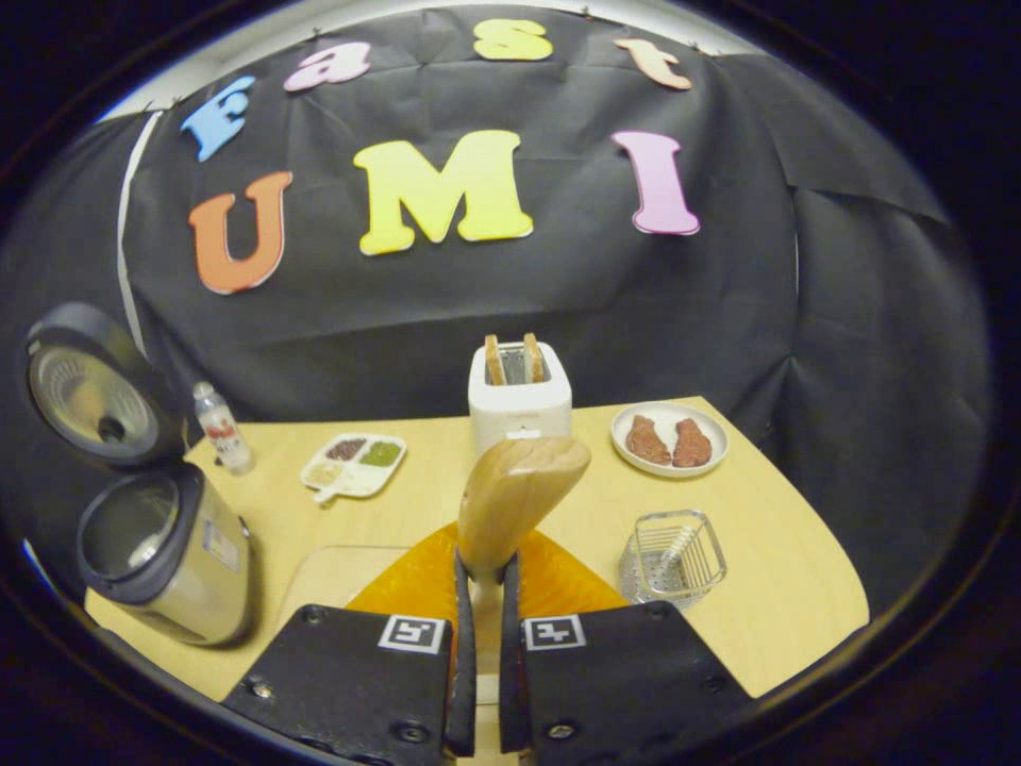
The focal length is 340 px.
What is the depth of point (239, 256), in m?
0.573
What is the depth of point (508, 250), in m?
0.636
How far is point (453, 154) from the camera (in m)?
0.557
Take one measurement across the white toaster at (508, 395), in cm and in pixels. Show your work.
True span: about 12.4 cm
Opposite edges: (469, 402), (569, 385)
Span in pixels = sqrt((569 - 469)^2 + (402 - 385)^2) = 101 px
